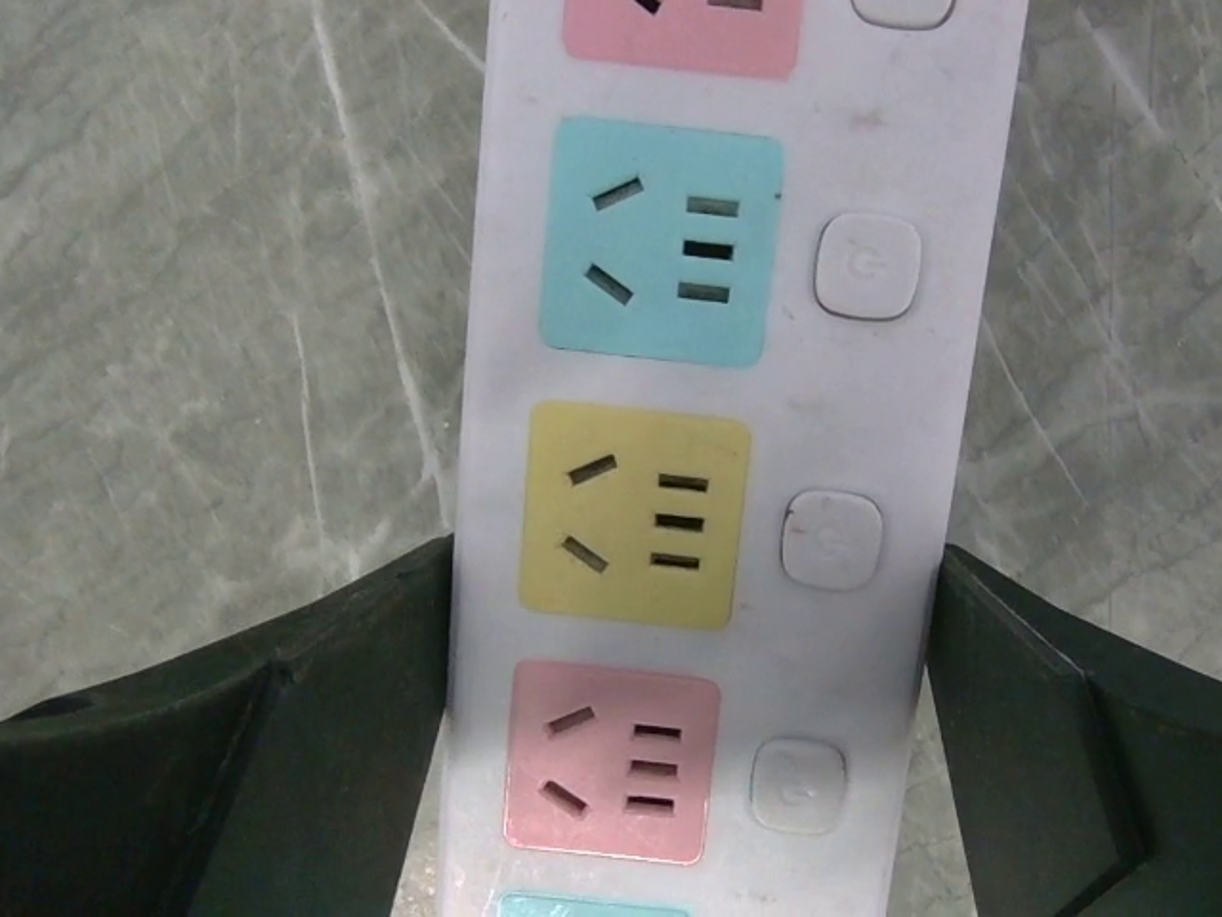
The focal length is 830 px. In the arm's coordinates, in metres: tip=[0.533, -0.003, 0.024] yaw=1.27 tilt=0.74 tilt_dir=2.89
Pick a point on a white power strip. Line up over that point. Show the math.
White power strip: at (743, 148)
Where the gripper would land: (695, 558)
Error right in the picture ≈ 0.010 m
Error up in the picture ≈ 0.067 m
Picture right, in the arm's axes = (cos(yaw), sin(yaw)) = (cos(1.27), sin(1.27)) = (0.296, 0.955)
Picture up, in the arm's axes = (-sin(yaw), cos(yaw)) = (-0.955, 0.296)
Move = error right × picture right + error up × picture up = 0.010 × (0.296, 0.955) + 0.067 × (-0.955, 0.296) = (-0.061, 0.029) m
New position = tip + move = (0.533, -0.003) + (-0.061, 0.029) = (0.472, 0.026) m
Length of the move = √((-0.061)² + 0.029²) = 0.068 m
Lined up already (within 0.02 m)? 0.068 ≥ 0.02, so no
